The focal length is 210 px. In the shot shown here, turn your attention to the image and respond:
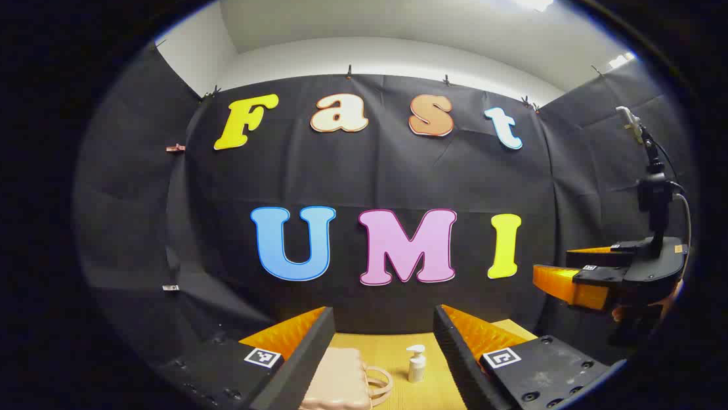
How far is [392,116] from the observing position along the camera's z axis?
0.827 m

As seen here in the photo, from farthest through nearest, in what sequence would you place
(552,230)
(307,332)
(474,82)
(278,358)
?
1. (474,82)
2. (552,230)
3. (307,332)
4. (278,358)

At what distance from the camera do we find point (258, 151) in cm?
79.2

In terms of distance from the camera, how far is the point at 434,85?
2.881 ft

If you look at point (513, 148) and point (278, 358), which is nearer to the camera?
point (278, 358)

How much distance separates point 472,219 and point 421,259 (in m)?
0.263

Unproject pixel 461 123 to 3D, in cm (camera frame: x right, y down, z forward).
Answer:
(42.5, -42.1, 81.9)

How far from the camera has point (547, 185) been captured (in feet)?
2.432

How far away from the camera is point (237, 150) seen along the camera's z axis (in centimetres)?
79.4

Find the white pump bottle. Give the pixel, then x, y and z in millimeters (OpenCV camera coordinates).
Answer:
[416,364], at (120, 474, 393)

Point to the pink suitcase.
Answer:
(336, 386)

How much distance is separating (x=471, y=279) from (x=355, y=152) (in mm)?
722

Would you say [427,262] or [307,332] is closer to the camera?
[307,332]

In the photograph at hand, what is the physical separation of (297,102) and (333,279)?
0.873 metres

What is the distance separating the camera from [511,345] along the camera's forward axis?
6.3 cm

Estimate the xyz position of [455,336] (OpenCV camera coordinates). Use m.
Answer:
(0.047, 0.081, 0.086)

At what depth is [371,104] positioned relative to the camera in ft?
2.748

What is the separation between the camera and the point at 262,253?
755 mm

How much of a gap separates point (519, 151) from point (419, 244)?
70.8cm
